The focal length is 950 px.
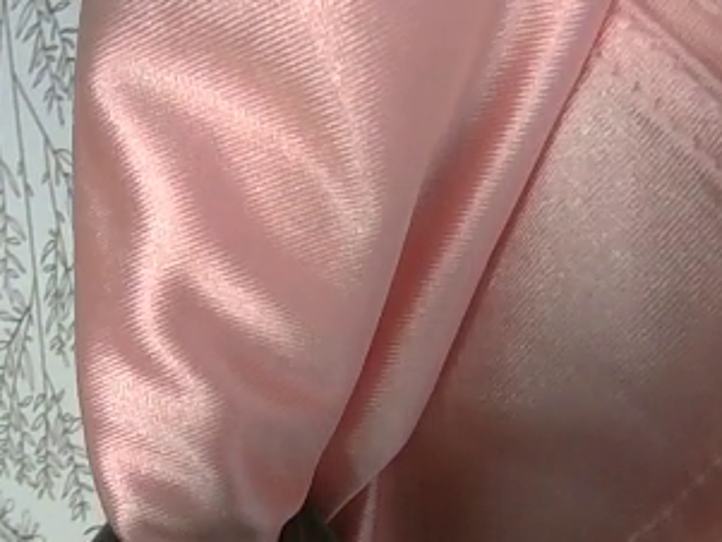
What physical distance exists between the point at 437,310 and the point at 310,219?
0.02m

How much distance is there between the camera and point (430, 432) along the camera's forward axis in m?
0.13

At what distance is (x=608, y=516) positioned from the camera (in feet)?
0.38

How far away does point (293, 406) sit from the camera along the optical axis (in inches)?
4.50

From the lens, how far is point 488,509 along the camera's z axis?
12.6 centimetres

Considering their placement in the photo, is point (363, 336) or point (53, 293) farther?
point (53, 293)

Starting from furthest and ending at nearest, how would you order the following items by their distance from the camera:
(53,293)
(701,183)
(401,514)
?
(53,293) → (401,514) → (701,183)

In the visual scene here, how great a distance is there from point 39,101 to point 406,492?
0.364 ft

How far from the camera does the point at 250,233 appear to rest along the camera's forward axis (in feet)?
0.36

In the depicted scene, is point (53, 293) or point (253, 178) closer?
point (253, 178)

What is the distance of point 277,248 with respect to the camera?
0.11 metres

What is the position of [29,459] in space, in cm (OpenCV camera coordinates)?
(-7.6, 4.3, 20.6)

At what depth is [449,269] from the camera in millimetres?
120

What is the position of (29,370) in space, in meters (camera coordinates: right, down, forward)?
(-0.073, 0.022, 0.201)

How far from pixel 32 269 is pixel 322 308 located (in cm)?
10.6

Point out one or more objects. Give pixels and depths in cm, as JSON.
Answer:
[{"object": "glossy pink cloth", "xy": [346, 178], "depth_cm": 10.8}]

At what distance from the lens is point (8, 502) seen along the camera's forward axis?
0.21 meters
